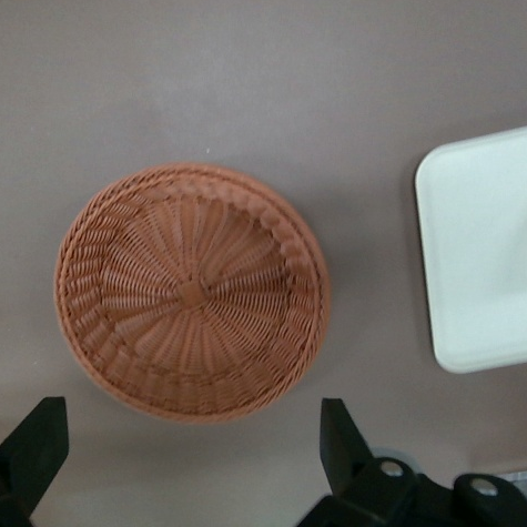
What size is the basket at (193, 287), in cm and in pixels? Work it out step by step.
Actual size ≈ 28.6 cm
Edges: (56, 292), (328, 292)
Apparent size = 328 − 56 = 272 px
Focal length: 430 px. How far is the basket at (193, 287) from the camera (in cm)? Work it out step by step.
Distance = focal length × actual size ÷ apparent size = 430 × 28.6 ÷ 272 = 45.2 cm
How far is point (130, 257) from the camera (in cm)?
49.0
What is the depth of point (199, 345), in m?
0.515
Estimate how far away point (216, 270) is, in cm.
48.8
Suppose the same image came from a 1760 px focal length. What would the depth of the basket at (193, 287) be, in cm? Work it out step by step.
Distance = focal length × actual size ÷ apparent size = 1760 × 28.6 ÷ 272 = 185.1 cm
